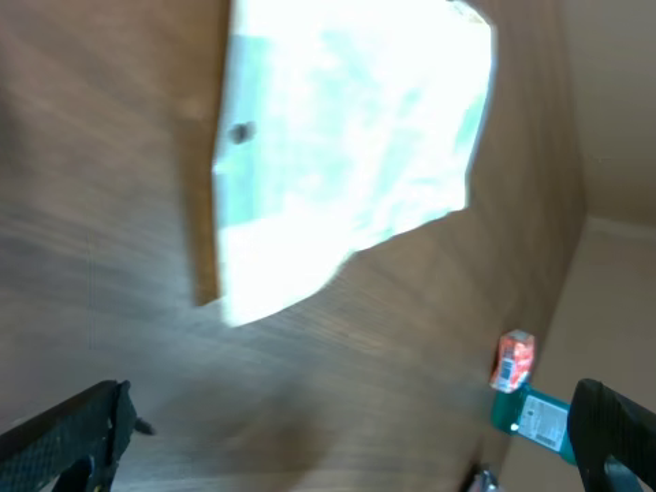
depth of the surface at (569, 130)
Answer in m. approx. 0.571 m
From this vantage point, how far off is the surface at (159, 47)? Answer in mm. approx. 148 mm
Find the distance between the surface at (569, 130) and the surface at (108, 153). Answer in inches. approx. 23.3 in
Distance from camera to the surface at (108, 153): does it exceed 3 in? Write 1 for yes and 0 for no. 1
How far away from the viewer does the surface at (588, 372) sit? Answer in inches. approx. 29.1 in
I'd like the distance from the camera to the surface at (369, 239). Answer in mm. approx. 266 mm
